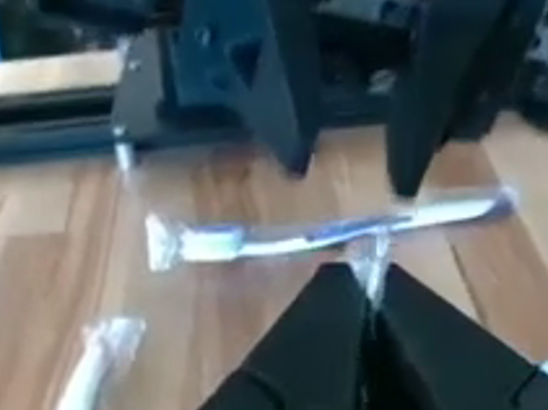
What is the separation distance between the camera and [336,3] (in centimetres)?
22.8

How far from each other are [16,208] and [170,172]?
0.327ft

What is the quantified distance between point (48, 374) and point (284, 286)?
0.126m

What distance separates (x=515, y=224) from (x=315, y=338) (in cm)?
40.8

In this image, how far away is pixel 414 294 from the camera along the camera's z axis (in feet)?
0.312

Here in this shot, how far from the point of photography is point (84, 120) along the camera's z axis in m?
0.587

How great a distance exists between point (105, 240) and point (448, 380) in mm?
436

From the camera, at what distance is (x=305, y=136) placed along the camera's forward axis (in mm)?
168

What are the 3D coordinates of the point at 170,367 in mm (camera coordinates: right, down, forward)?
(-49, 76, 401)

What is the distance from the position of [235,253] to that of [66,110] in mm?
214

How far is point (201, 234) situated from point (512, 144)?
21.7 cm

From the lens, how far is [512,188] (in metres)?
0.499

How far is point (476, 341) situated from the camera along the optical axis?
0.082 m

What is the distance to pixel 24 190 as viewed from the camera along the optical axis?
554 mm

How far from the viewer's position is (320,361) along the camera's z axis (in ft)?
0.255

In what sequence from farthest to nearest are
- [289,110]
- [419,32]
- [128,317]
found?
[128,317] > [419,32] > [289,110]

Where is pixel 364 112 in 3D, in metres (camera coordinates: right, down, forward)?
(0.062, -0.064, 0.577)

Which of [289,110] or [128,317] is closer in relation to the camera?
[289,110]

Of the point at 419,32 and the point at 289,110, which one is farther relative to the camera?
the point at 419,32

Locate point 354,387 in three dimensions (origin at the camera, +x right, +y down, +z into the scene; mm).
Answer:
(7, 16, 75)

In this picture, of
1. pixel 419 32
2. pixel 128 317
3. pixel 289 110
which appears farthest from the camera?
pixel 128 317

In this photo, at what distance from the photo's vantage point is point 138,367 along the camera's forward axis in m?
0.403
